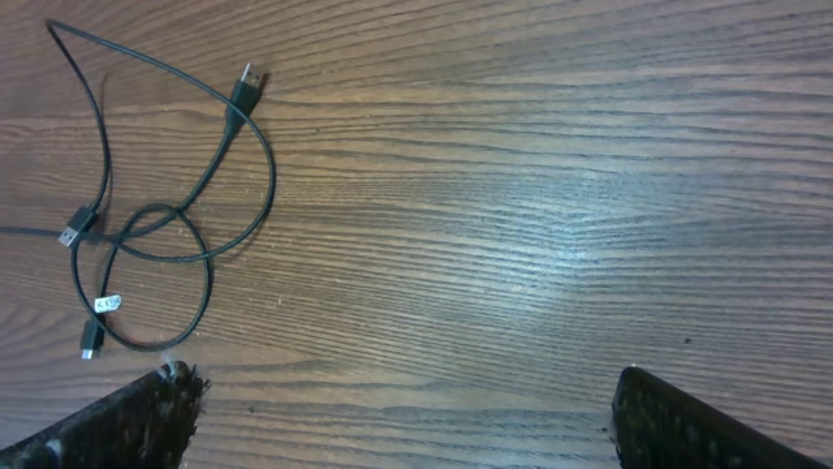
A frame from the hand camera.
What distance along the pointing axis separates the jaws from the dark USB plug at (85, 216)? ~22.0 cm.
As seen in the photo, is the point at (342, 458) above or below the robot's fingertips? Below.
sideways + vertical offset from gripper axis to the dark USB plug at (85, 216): Left by 25.0 cm, down by 5.0 cm.
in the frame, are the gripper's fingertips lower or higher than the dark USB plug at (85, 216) Lower.
